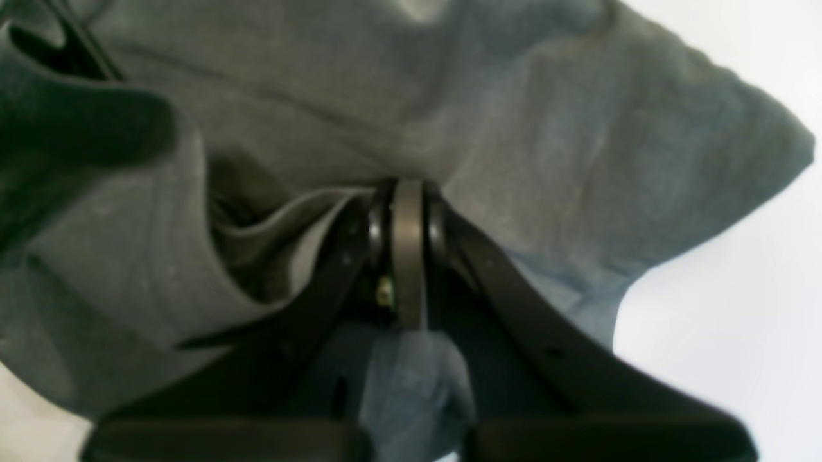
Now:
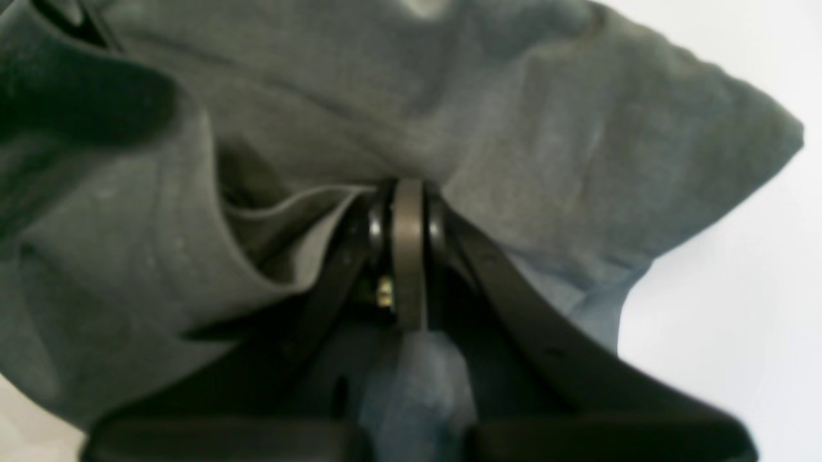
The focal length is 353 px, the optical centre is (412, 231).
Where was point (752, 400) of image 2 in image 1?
[721, 371]
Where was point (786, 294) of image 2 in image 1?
[756, 267]
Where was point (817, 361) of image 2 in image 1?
[790, 334]
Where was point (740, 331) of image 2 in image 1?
[707, 304]
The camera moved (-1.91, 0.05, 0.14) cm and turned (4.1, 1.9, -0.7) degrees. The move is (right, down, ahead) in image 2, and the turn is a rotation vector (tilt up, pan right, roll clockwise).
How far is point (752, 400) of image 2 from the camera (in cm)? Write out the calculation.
Same point in image 1: (721, 371)
Lens distortion: small
Corrected for the turn = (721, 371) rotated by (-4.1, -1.9, 0.7) degrees = (708, 400)
Shift in x = 708 - 752 = -44 px
Pixels from centre = 708 - 412 = 296 px
Depth = (focal length * move right - pixels from centre * move ahead) / shift = (353 * (-1.91) - 296 * 0.14) / (-44) = (-674.23 - 41.44) / (-44) = -715.67 / (-44) = 16.3 cm
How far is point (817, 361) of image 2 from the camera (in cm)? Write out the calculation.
Same point in image 1: (790, 334)
Lens distortion: too large to triangulate
Depth by eye: about 15.1 cm
